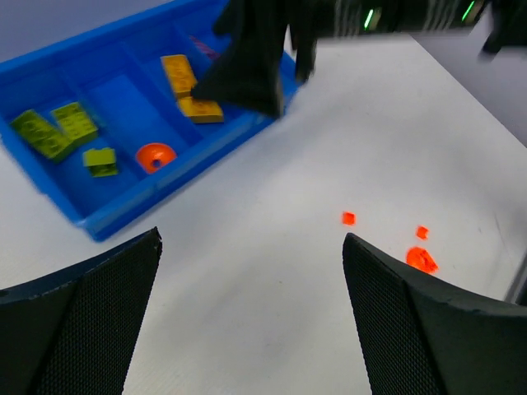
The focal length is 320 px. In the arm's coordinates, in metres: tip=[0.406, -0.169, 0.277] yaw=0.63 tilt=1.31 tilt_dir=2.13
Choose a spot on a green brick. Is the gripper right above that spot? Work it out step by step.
Green brick: at (79, 127)
Going straight down, the gripper lands at: (199, 300)
Gap right in the image: about -0.166 m
Gap up in the image: about 0.192 m
Image right, in the arm's axes = (cos(yaw), sin(yaw)) = (cos(0.63), sin(0.63)) = (0.808, 0.589)
Image up, in the arm's axes = (-sin(yaw), cos(yaw)) = (-0.589, 0.808)
Move = gap right * image right + gap up * image up = -0.166 * (0.808, 0.589) + 0.192 * (-0.589, 0.808) = (-0.247, 0.057) m
Goal = tip + move = (0.406, -0.169) + (-0.247, 0.057) = (0.159, -0.112) m
Length of the move = sqrt((-0.247)^2 + 0.057^2) = 0.253 m
Lined up (within 0.02 m)? 0.253 >= 0.02, so no
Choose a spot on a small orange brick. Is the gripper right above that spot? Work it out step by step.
Small orange brick: at (348, 217)
Going straight down, the gripper lands at: (199, 300)
Gap right in the image: about 0.209 m
Gap up in the image: about 0.126 m
Image right, in the arm's axes = (cos(yaw), sin(yaw)) = (cos(0.63), sin(0.63)) = (0.808, 0.589)
Image up, in the arm's axes = (-sin(yaw), cos(yaw)) = (-0.589, 0.808)
Move = gap right * image right + gap up * image up = 0.209 * (0.808, 0.589) + 0.126 * (-0.589, 0.808) = (0.095, 0.225) m
Goal = tip + move = (0.406, -0.169) + (0.095, 0.225) = (0.501, 0.056) m
Length of the move = sqrt(0.095^2 + 0.225^2) = 0.244 m
Lined up (within 0.02 m)? 0.244 >= 0.02, so no
